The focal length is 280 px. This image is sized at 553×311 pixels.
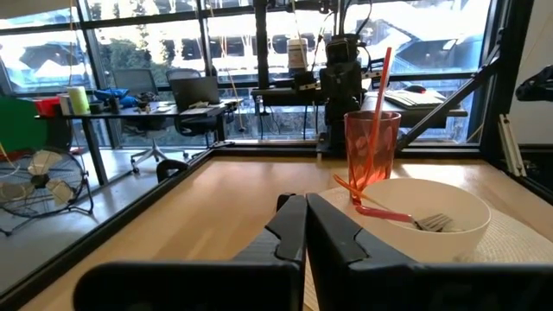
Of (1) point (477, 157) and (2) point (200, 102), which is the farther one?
(2) point (200, 102)

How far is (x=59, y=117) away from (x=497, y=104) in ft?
9.11

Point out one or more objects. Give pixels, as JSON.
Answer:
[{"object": "red stick", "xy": [381, 92]}]

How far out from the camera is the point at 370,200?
1.481 ft

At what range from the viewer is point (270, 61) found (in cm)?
117.9

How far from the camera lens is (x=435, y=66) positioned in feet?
9.19

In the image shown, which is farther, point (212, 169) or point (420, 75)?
point (420, 75)

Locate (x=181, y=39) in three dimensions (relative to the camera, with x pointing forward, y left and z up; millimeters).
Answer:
(3266, 1153, 1397)

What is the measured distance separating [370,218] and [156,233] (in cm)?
33.9

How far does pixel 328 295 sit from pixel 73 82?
4.53m

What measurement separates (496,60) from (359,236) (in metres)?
0.80

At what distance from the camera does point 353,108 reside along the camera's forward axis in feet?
2.27

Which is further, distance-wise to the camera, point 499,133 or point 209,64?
point 209,64

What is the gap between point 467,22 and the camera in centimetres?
262.9

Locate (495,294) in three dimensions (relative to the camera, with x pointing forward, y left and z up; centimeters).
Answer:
(3.5, -2.7, -1.7)

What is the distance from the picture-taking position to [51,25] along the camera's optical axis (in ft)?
11.20

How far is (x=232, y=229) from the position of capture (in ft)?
1.50

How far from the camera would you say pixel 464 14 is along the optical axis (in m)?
2.61
